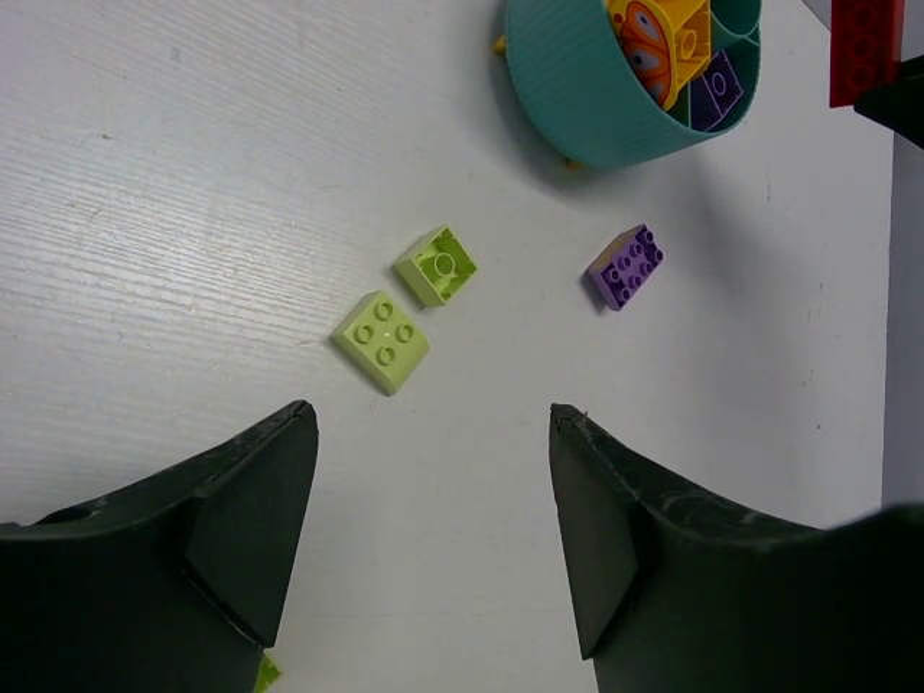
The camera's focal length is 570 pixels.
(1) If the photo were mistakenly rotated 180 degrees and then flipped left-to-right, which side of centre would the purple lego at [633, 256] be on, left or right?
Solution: right
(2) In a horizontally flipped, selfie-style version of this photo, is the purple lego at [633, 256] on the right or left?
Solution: left
